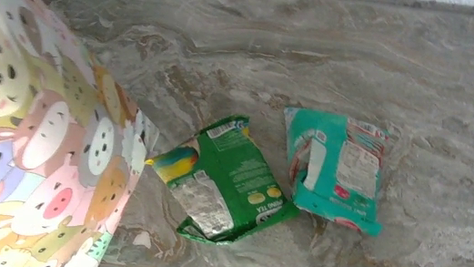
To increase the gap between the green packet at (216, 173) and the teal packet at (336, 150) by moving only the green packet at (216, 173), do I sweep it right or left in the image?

Left

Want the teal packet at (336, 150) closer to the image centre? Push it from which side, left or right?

Right

